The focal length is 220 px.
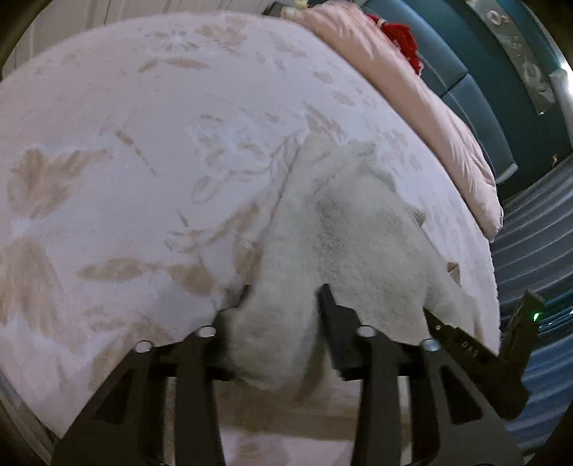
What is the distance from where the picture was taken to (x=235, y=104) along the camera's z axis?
17.2cm

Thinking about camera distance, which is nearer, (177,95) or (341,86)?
(177,95)

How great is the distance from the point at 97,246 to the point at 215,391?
3.75 inches

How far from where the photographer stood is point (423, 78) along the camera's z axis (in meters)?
1.014

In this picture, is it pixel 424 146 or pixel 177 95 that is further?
pixel 424 146

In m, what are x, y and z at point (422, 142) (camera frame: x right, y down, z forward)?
(0.514, -0.347, 0.667)

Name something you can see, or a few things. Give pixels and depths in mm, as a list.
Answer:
- floral bedcover [143, 143]: 112 mm
- cream knitted sweater [358, 233]: 168 mm

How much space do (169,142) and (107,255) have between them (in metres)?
0.083

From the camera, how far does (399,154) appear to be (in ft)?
1.269

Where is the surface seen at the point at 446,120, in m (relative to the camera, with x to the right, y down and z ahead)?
(0.684, -0.484, 0.660)

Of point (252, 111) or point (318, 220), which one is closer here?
point (318, 220)

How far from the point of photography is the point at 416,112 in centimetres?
63.5

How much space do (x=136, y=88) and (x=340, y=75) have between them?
18.02 inches

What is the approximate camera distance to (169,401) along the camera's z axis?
0.071 metres

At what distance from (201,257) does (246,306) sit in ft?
0.118

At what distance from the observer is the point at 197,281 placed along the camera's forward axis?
10.6cm

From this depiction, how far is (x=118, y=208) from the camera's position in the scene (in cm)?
9.3

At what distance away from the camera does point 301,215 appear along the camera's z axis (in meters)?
0.150
